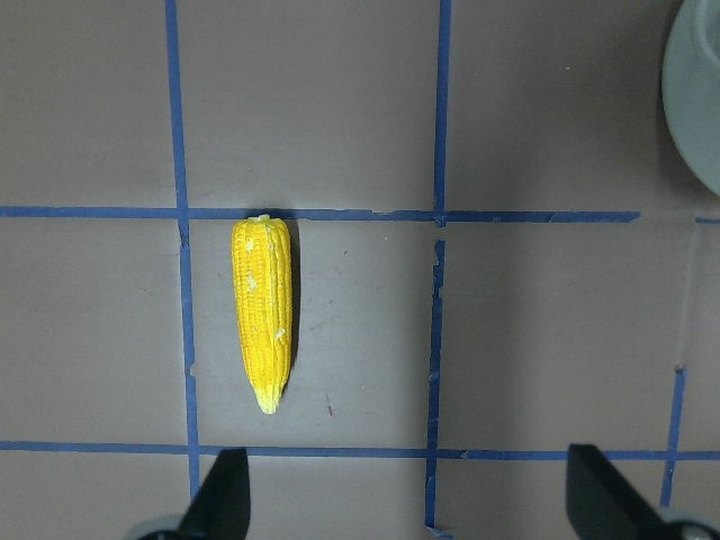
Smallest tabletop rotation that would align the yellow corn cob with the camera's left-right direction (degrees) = 87°
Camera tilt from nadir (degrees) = 13°
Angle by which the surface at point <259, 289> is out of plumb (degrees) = 87°
